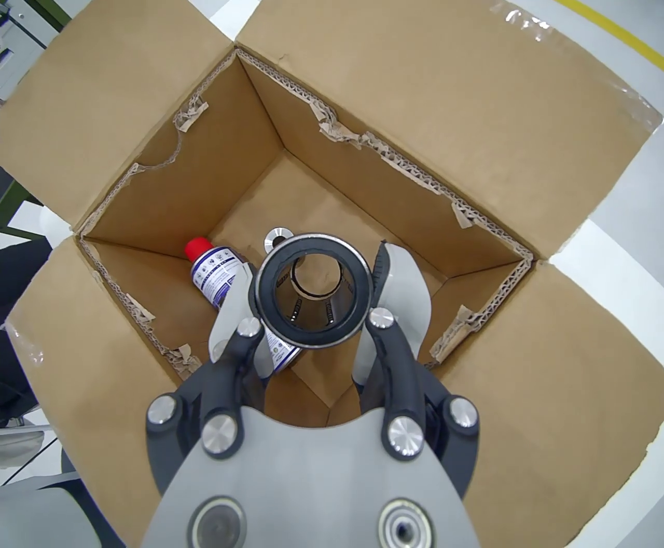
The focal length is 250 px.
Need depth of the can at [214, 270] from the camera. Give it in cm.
28.4 cm
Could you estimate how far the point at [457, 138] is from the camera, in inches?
6.2 in
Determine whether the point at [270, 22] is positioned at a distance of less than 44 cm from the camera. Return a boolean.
true
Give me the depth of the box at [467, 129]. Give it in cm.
15.5 cm
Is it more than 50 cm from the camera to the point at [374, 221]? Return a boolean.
false
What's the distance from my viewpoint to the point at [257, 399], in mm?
85 mm
